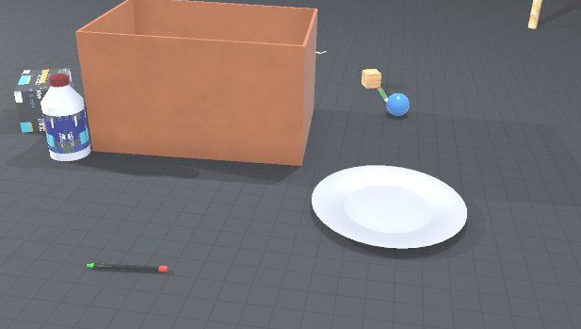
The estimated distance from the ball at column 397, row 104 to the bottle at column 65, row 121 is 64.5 cm.
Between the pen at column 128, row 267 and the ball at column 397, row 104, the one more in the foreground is the pen.
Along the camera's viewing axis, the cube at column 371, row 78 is 140.7 cm out.
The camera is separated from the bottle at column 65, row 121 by 103.4 cm.
